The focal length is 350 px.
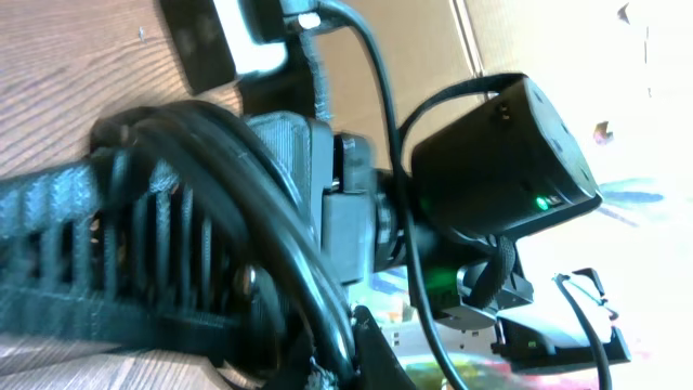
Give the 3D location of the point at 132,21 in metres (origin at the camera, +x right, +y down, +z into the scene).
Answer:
(-0.317, -0.258, 0.514)

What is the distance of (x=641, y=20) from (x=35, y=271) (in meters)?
0.960

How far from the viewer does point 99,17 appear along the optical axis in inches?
18.37

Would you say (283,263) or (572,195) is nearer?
(283,263)

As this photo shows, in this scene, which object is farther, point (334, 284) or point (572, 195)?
point (572, 195)

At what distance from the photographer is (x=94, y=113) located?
0.427m

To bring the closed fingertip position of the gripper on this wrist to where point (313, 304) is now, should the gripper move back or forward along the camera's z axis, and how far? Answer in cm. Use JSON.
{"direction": "back", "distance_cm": 2.0}

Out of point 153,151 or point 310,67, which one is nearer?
point 153,151

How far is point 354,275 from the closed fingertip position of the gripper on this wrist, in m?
0.021

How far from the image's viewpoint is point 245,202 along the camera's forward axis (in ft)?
0.257

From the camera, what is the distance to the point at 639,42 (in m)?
0.705

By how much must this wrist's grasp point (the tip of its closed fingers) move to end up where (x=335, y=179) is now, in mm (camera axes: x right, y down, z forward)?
(-3, -39, 18)

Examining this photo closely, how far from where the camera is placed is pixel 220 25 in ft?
0.425

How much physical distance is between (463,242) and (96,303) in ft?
0.483

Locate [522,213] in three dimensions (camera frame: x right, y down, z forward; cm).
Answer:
(7.4, 0.8, 14.8)

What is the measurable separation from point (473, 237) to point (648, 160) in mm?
905

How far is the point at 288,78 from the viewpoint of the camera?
0.461ft

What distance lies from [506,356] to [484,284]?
251 millimetres

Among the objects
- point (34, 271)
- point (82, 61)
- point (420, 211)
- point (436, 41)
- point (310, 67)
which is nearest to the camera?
point (34, 271)

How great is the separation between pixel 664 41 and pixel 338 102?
0.688 metres

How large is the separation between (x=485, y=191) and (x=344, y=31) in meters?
0.754

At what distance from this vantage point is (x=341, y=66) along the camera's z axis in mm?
844

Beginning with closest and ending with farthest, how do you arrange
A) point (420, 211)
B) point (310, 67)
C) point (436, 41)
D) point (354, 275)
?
point (354, 275)
point (310, 67)
point (420, 211)
point (436, 41)

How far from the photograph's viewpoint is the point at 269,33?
0.129 metres

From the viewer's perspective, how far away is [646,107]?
755 millimetres

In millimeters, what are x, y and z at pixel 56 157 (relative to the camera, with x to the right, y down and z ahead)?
(-315, -41, 376)

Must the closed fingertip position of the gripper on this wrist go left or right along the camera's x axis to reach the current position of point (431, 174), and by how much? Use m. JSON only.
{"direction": "right", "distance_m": 0.039}
